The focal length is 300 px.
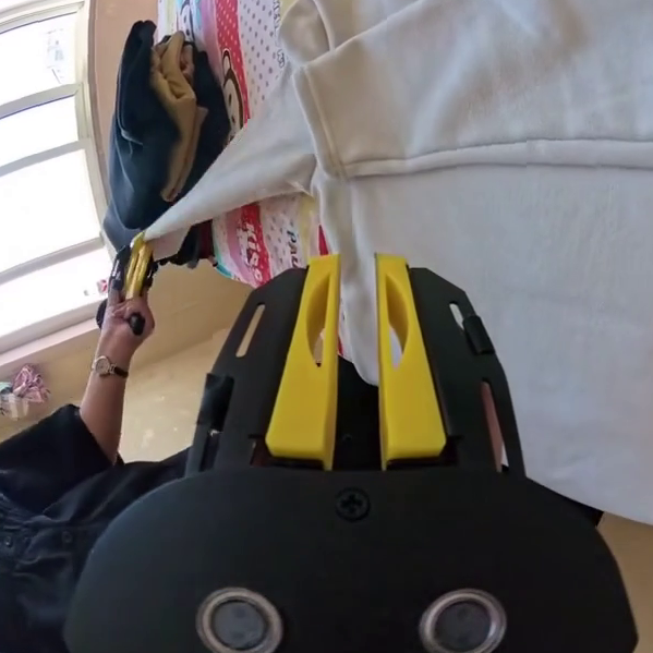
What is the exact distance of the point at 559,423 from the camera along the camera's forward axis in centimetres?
17.9

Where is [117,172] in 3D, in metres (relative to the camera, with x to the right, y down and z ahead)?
(-0.473, -0.313, 0.527)

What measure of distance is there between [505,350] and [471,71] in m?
0.201

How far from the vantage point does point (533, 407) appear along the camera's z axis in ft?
0.638

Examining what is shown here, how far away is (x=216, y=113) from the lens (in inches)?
17.33

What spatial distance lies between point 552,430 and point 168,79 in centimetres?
72.1

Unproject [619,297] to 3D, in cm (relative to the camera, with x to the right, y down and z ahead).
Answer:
(17.4, -0.8, 12.9)

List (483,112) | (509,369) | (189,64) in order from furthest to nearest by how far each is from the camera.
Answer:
(189,64)
(509,369)
(483,112)

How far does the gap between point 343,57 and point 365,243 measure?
17.6 cm

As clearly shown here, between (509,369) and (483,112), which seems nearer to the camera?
(483,112)

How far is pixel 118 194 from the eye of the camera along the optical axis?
538mm

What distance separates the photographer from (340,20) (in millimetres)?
181

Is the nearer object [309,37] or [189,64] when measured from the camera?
[309,37]

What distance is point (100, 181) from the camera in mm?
1169

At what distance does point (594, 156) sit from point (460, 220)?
0.347 feet

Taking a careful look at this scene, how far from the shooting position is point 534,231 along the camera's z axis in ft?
0.530

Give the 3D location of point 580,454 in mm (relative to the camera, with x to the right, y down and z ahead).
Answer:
(182, 104, 169)

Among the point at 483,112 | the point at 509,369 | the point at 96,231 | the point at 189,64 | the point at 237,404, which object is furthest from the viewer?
the point at 96,231

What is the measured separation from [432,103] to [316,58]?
0.148 m

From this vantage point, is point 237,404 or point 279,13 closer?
point 237,404

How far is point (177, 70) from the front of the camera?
0.389 meters

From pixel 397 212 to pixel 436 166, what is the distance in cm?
5.7

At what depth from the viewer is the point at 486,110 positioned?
0.481 feet
